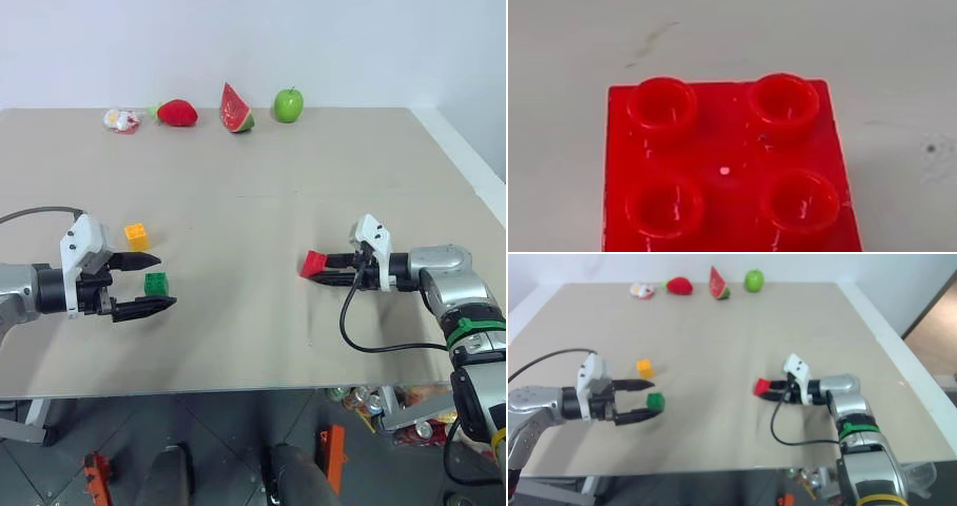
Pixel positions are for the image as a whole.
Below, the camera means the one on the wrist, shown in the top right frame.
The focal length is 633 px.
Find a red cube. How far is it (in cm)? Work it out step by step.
Location: (729, 235)
Endpoints: (603, 232), (855, 223)
Apparent size = sqrt((855 - 603)^2 + (232 - 223)^2) = 252 px
Real size: about 3.1 cm
Distance from the camera = focal length * real size / apparent size = 633 * 3.1 / 252 = 7.8 cm
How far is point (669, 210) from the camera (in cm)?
7.7
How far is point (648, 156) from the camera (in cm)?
8.2
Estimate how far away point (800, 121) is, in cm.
8.0
